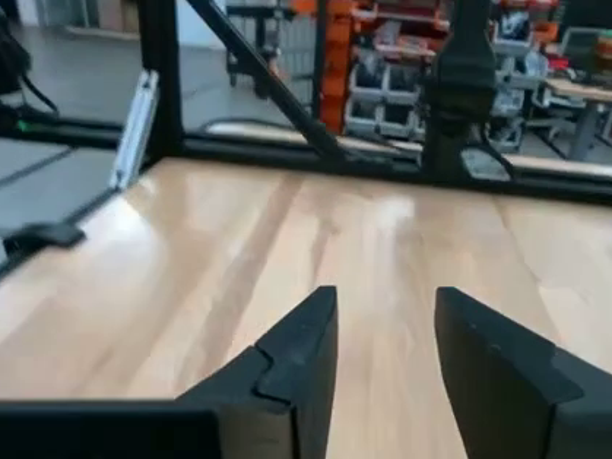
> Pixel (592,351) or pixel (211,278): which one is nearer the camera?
Pixel (592,351).
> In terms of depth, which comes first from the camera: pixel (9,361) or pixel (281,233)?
Pixel (9,361).
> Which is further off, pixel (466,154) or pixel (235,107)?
Pixel (235,107).
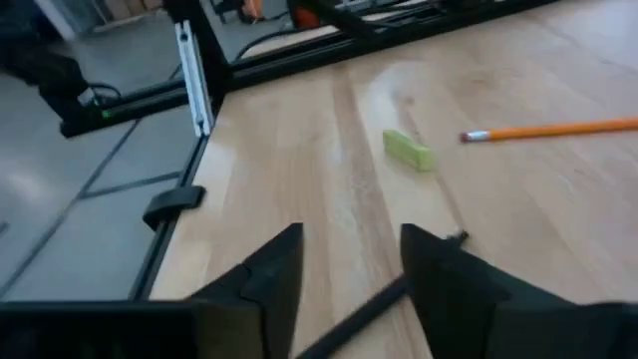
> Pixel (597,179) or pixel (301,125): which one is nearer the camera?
Pixel (597,179).
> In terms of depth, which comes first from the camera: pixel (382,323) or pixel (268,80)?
Pixel (382,323).
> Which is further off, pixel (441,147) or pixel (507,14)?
Pixel (507,14).
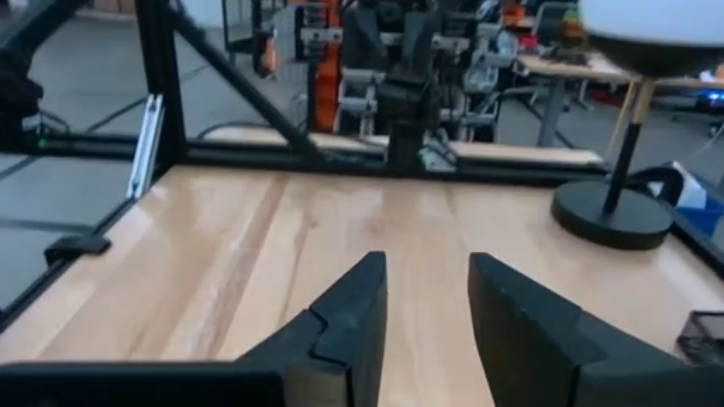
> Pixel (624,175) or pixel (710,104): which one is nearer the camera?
Pixel (624,175).
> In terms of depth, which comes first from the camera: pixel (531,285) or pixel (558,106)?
Pixel (531,285).
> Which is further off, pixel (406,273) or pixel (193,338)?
Pixel (406,273).
